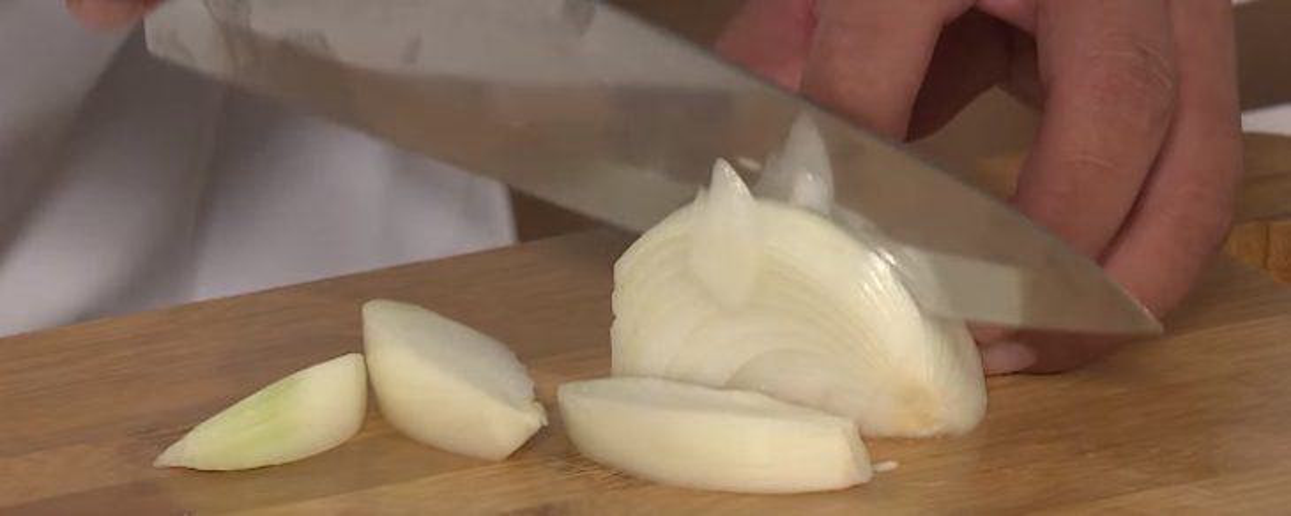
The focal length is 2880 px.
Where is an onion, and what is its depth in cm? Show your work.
Pixel: (789, 310)
Edges: (634, 246), (984, 391)
Size in pixels = sqrt((984 - 634)^2 + (391 - 246)^2) = 379 px
Actual size: about 7.8 cm
Distance = focal length * actual size / size in pixels = 2880 * 7.8 / 379 = 59.3 cm
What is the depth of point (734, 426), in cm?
57.5
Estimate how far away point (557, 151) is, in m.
0.629
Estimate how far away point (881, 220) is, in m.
0.602
